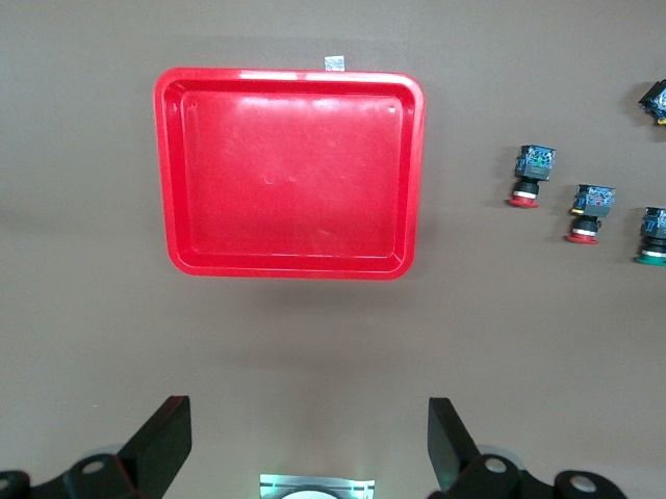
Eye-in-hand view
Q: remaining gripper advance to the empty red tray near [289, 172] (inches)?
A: 15.2 in
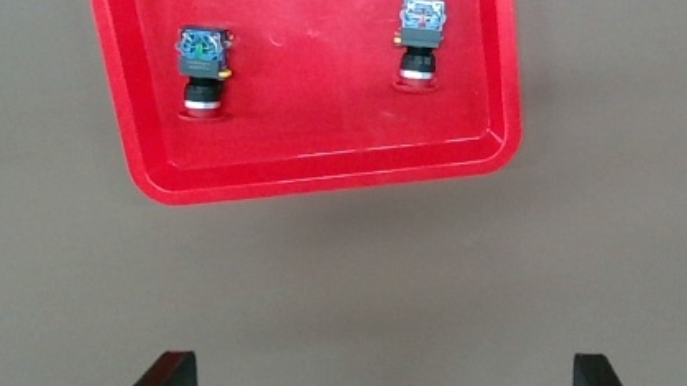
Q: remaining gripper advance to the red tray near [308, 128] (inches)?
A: 15.5 in
